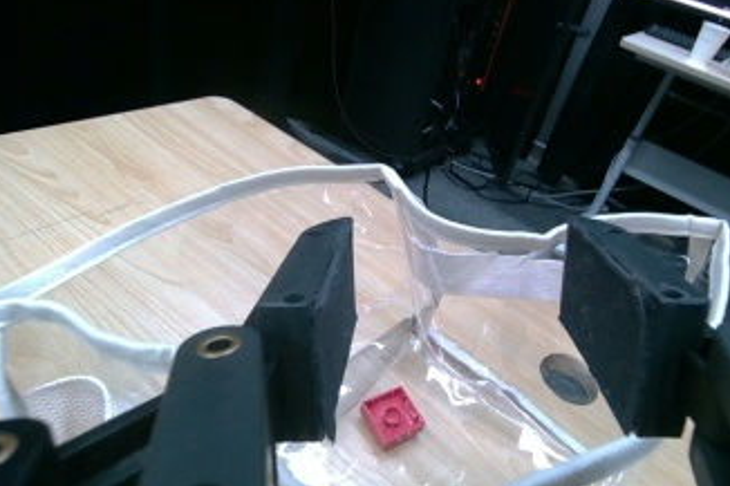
The physical width of the small red plastic building block comes out to 32 mm.
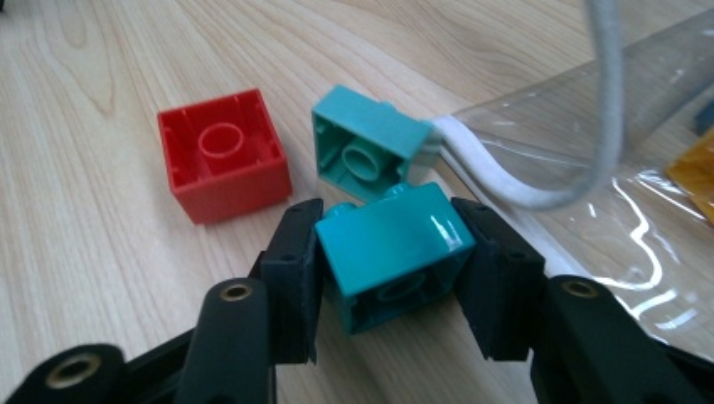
The physical width of the turquoise brick seen at column 398, row 243 comes out to 29 mm.
